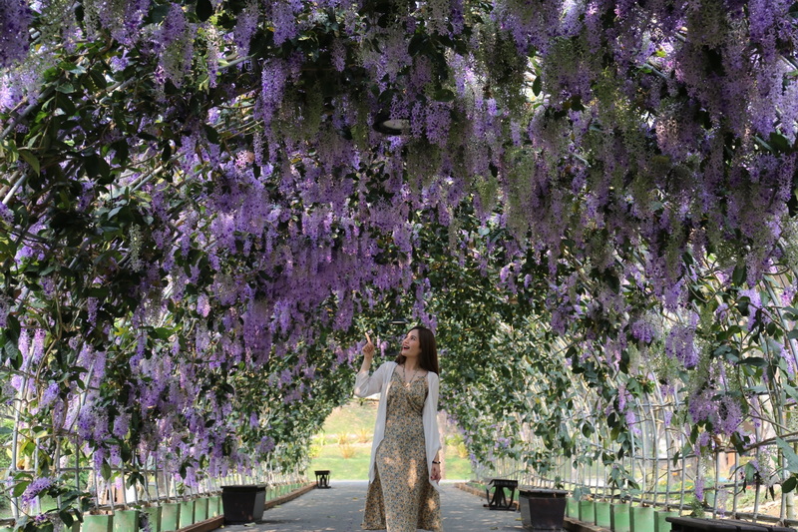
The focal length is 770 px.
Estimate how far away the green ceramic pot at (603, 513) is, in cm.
776.6
